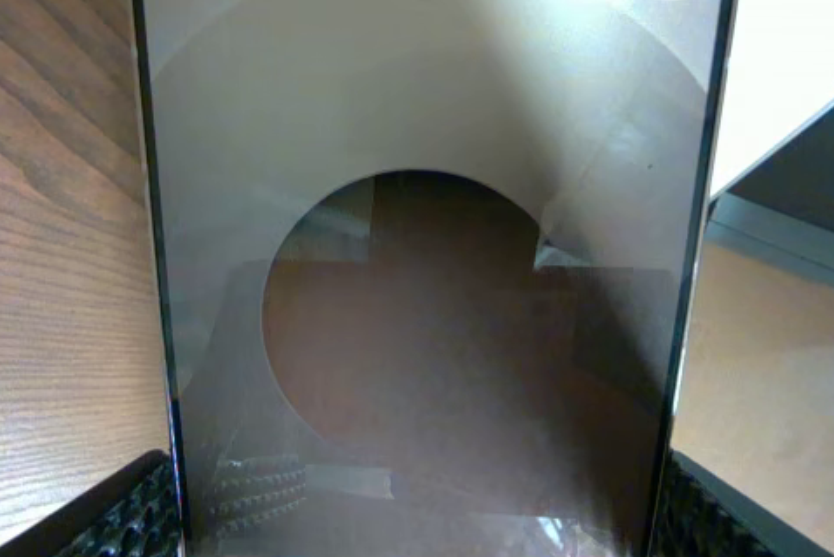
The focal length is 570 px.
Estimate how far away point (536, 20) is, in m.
0.073
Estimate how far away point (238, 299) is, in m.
0.083
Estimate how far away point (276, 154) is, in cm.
7.8
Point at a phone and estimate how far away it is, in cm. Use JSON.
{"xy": [431, 128], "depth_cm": 7.7}
